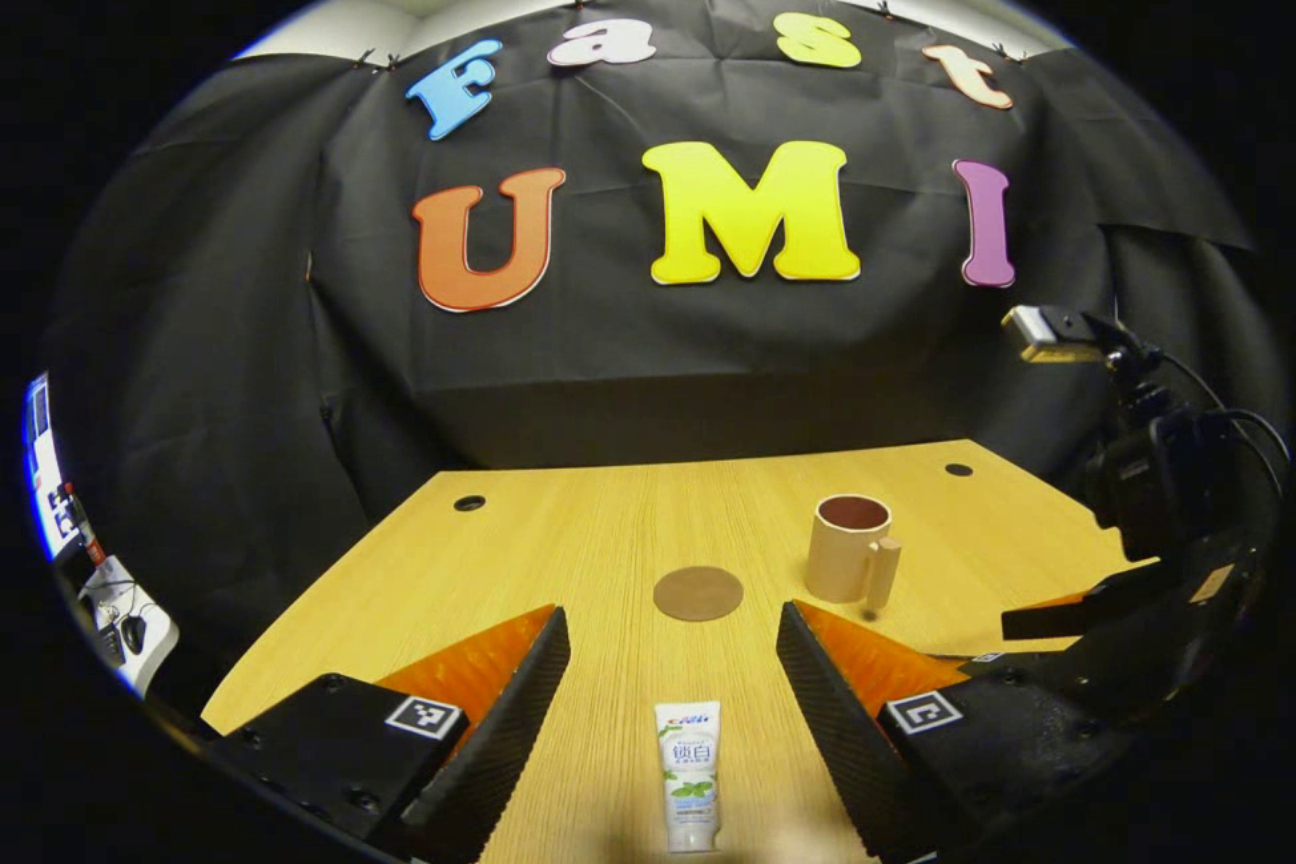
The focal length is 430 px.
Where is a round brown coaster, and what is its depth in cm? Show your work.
Position in the image: (696, 594)
Endpoints: (653, 593), (743, 593)
Span in the image = 743 - 653 = 90 px
Real span ~ 8.6 cm
Depth = focal length * real span / span in the image = 430 * 8.6 / 90 = 41.1 cm
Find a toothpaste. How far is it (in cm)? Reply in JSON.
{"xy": [689, 720], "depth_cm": 24.1}
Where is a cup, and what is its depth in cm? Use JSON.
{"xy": [856, 554], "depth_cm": 33.2}
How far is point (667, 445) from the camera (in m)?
0.703
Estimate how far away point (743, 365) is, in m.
0.661
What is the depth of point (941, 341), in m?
0.642
